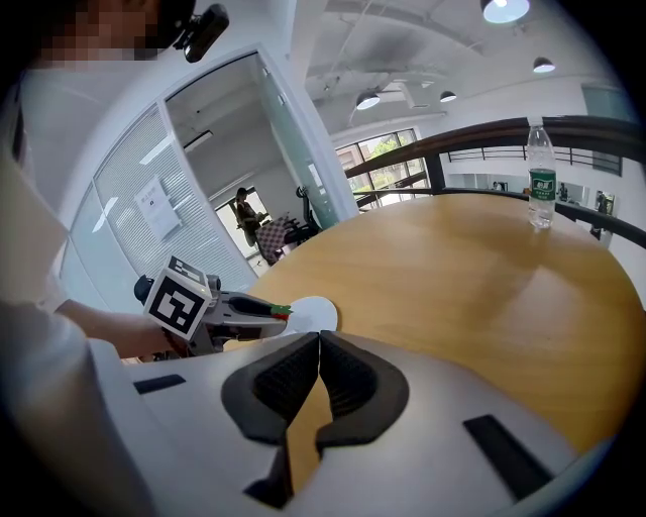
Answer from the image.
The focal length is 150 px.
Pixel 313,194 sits 1.6 m from the camera.
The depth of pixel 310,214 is 2.3 m.
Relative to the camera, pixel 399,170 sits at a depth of 4.7 m.
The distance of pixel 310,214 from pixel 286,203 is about 1.8 m.
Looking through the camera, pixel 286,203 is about 3.8 m away.
